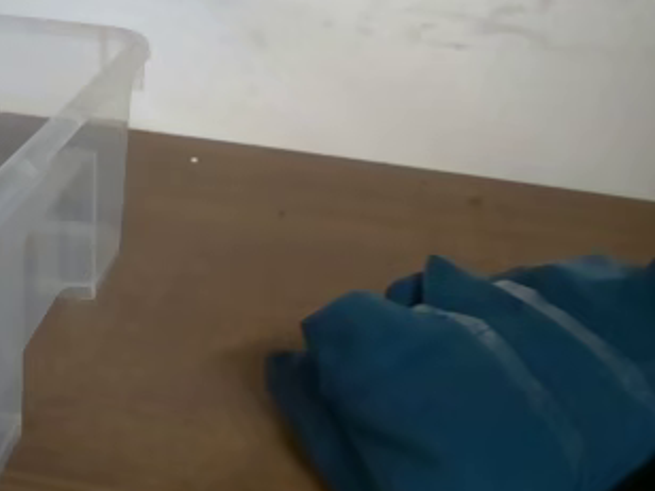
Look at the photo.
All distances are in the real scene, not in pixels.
direct distance the spot at pixel 494,409–the spot at pixel 517,313	0.068 metres
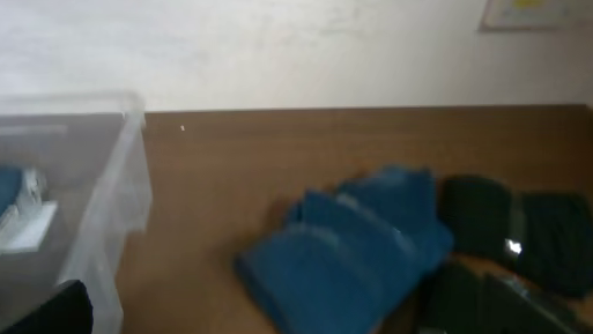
direct distance the spot at pixel 513,7–the spot at pixel 525,207	0.298 metres
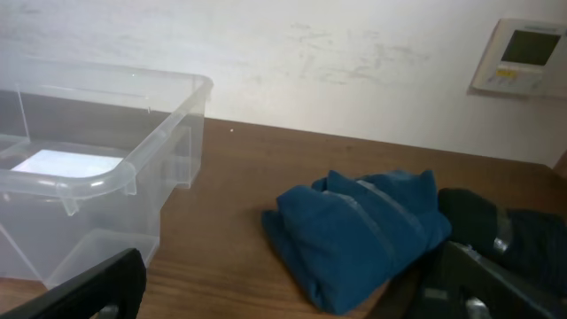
direct distance the spot at pixel 535,131–the spot at pixel 36,304	0.785 metres
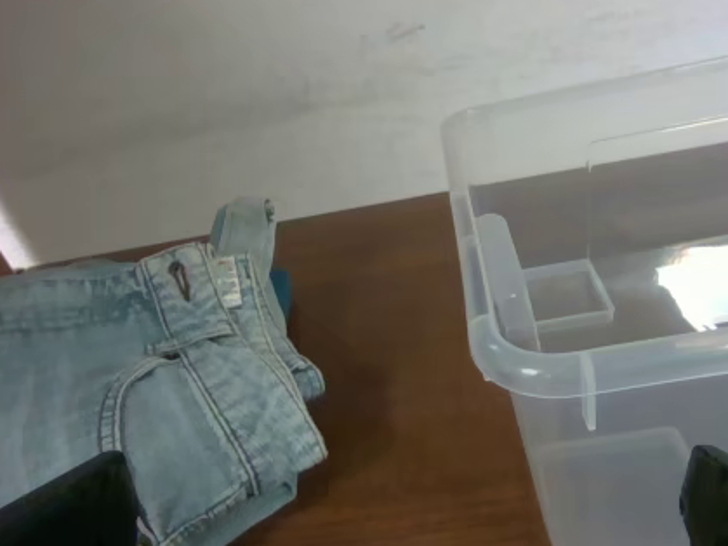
direct distance the spot at pixel 89,372–the spot at pixel 430,143	0.415 metres
